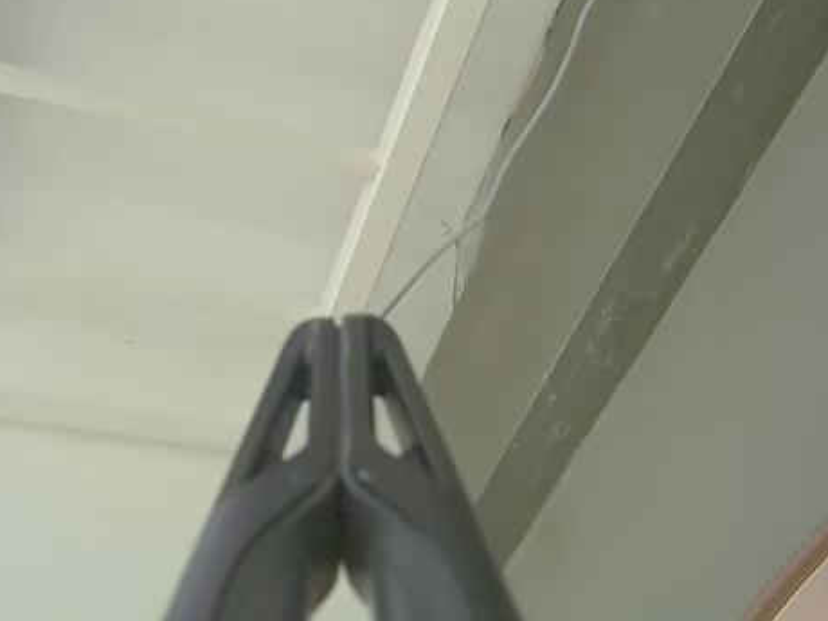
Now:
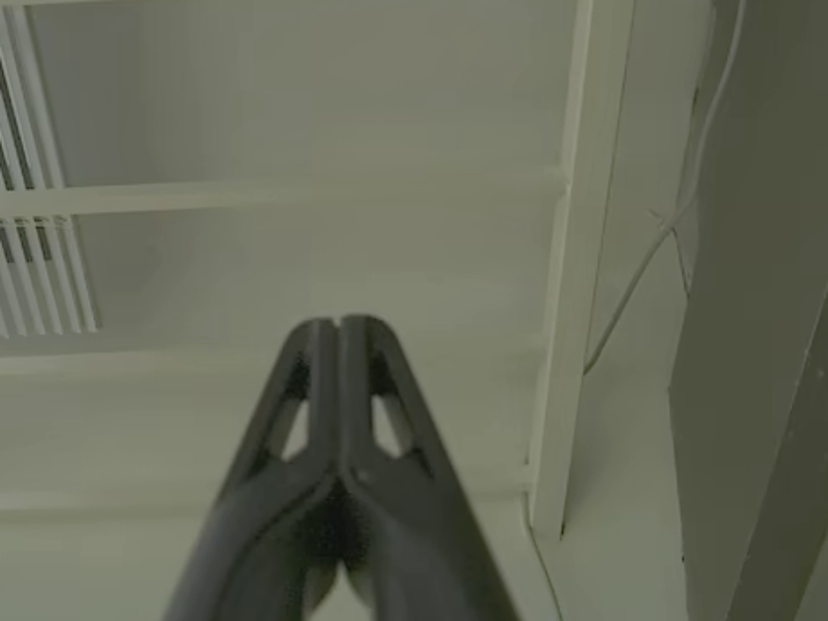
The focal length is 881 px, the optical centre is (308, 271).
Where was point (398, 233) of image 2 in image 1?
[201, 177]
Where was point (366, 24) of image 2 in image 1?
out of view
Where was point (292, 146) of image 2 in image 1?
[115, 60]
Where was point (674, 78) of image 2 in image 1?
[491, 100]
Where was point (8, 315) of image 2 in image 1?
out of view
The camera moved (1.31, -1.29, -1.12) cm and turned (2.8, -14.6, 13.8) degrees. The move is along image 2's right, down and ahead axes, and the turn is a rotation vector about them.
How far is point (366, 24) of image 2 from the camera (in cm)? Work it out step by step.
In image 1: out of view, so can't triangulate
Estimated depth ≈ 97.8 cm
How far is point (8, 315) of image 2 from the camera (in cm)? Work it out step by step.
In image 1: out of view, so can't triangulate
Estimated depth ≈ 103.7 cm
